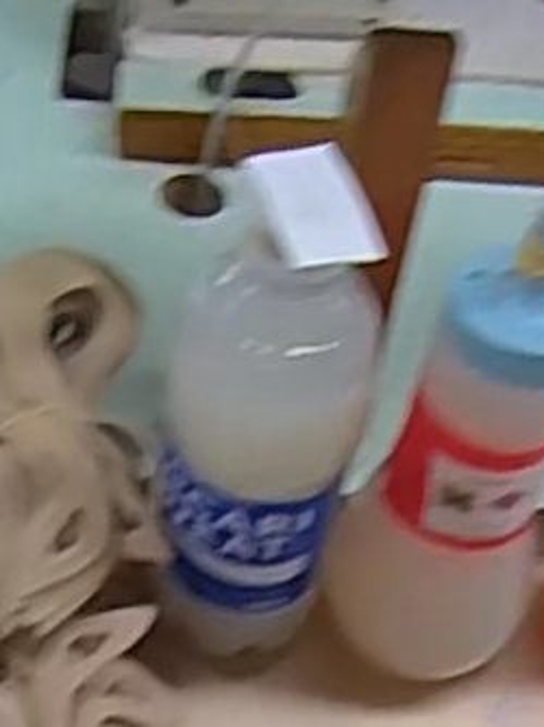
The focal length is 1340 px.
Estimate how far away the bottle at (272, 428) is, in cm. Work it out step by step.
Endpoints: (332, 143), (204, 649)
Physical size ≈ 17.3 cm
Apparent size = √((332 - 204)² + (649 - 143)²) = 522 px
Depth = focal length × physical size / apparent size = 1340 × 17.3 / 522 = 44.4 cm
